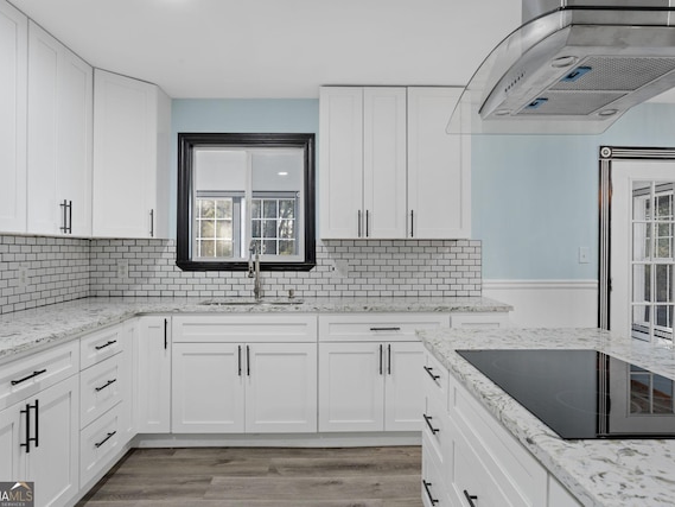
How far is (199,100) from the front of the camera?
137 inches

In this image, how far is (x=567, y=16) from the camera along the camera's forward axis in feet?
3.75

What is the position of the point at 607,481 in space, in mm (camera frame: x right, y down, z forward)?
(435, 366, 725)

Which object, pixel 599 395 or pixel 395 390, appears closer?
pixel 599 395

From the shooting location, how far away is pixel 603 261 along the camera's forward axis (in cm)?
349

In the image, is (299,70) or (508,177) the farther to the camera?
(508,177)

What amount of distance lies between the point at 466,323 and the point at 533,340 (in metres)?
1.18

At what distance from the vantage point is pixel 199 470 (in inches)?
105

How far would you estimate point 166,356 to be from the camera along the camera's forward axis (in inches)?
115

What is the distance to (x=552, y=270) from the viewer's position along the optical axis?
11.5 ft

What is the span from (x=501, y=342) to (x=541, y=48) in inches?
42.2

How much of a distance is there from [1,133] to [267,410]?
2.11m

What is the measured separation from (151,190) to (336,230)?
4.35 ft

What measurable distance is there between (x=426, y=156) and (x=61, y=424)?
265 centimetres

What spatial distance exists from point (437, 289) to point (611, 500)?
9.33 ft

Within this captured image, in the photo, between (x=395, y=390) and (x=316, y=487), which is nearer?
(x=316, y=487)

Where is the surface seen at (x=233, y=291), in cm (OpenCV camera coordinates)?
(-80, 29, 347)

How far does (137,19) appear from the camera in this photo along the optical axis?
7.60ft

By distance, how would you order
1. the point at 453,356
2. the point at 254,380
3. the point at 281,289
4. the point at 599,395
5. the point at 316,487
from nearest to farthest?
1. the point at 599,395
2. the point at 453,356
3. the point at 316,487
4. the point at 254,380
5. the point at 281,289

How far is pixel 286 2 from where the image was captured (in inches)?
85.4

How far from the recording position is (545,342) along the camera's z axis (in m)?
1.78

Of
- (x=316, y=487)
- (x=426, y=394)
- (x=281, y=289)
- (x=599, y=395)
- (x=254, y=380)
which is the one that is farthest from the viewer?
(x=281, y=289)

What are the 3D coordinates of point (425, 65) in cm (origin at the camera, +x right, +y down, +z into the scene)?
(56, -120, 288)
